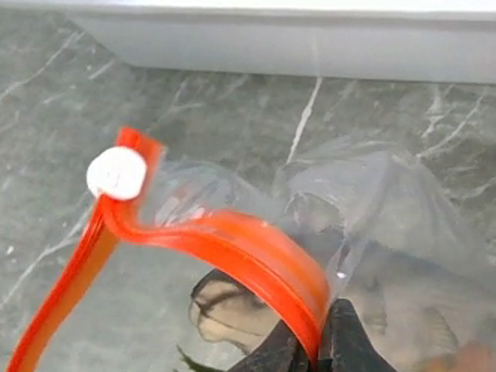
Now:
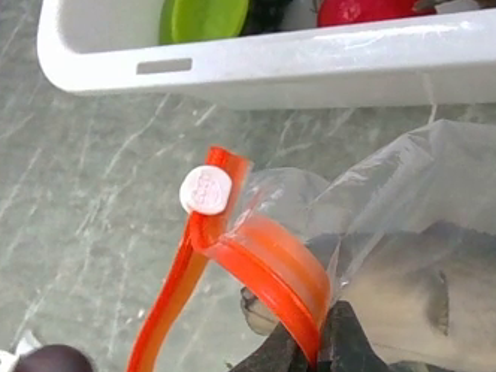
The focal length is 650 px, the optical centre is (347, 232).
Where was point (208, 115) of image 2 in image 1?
[103, 71]
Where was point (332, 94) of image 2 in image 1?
[237, 53]
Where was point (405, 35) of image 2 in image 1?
out of view
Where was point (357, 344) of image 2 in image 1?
on the gripper
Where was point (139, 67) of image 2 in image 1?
out of view
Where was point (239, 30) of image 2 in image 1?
out of view
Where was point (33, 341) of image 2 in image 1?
out of view
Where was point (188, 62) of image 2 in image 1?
out of view
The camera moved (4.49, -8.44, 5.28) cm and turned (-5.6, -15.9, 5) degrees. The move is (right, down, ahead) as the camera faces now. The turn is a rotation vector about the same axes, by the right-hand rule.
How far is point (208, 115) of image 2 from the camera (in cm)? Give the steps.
Match in image 1: (103, 71)
Lens distortion: small
Corrected for the turn = (103, 71) rotated by (5.6, 15.9, -5) degrees = (275, 28)
Shift in y = 28 - 115 = -87 px
Pixels from centre = 28 - 232 = -204 px
Depth = (focal length × move down - pixels from centre × move ahead) / shift = (650 × (-8.44) - (-204) × 5.28) / (-87) = (-5486 - (-1077.12)) / (-87) = -4408.88 / (-87) = 50.7 cm
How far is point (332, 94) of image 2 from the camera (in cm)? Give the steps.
Match in image 1: (237, 53)
Lens distortion: small
Corrected for the turn = (237, 53) rotated by (5.6, 15.9, -5) degrees = (400, -13)
Shift in y = -13 - 94 = -107 px
Pixels from centre = -13 - 232 = -245 px
Depth = (focal length × move down - pixels from centre × move ahead) / shift = (650 × (-8.44) - (-245) × 5.28) / (-107) = (-5486 - (-1293.6)) / (-107) = -4192.4 / (-107) = 39.2 cm
